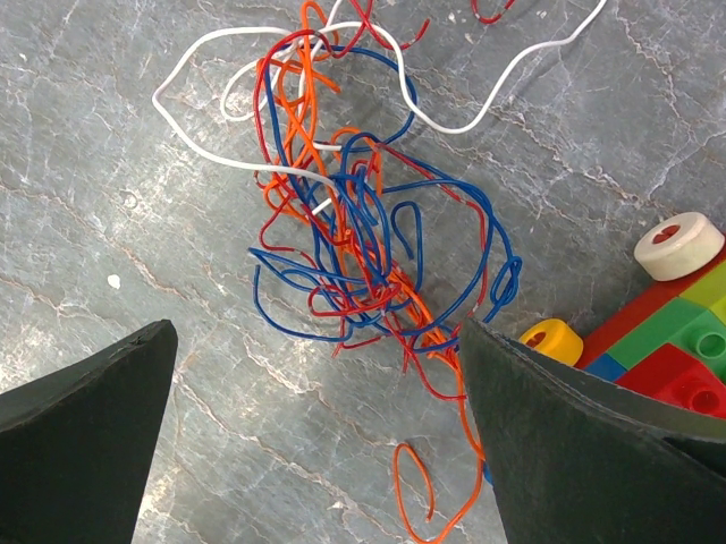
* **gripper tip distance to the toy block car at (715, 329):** 5 inches
